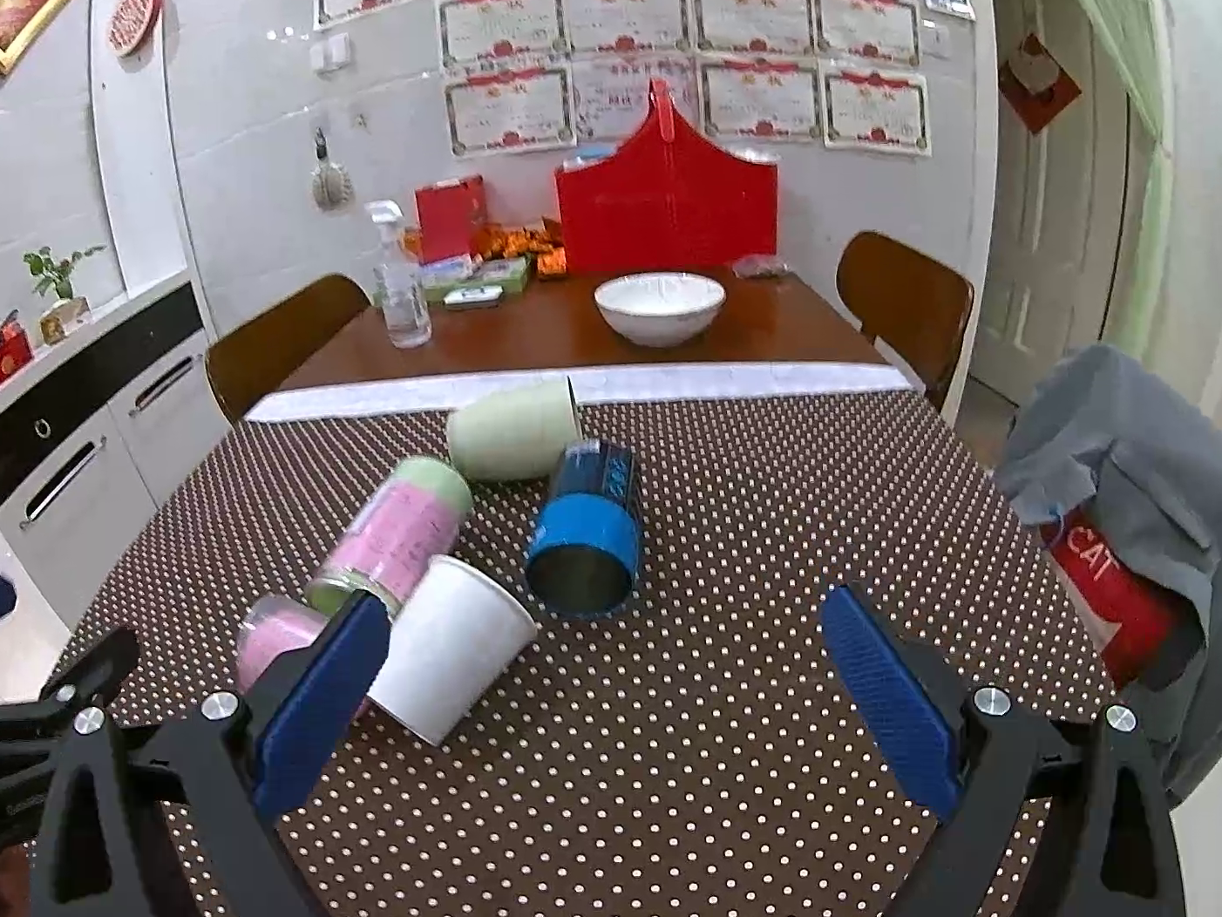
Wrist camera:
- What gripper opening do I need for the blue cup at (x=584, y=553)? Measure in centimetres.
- It measures about 6.3cm.
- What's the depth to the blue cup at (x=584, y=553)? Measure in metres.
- The depth is 0.299m.
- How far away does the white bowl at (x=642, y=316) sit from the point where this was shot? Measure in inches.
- Around 24.6in.
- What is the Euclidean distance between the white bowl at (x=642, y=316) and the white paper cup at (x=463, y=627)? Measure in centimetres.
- They're about 45.6cm apart.
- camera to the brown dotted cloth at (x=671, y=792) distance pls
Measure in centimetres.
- It's roughly 22.5cm from the lens.
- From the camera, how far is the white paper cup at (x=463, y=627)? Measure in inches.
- 10.1in from the camera.
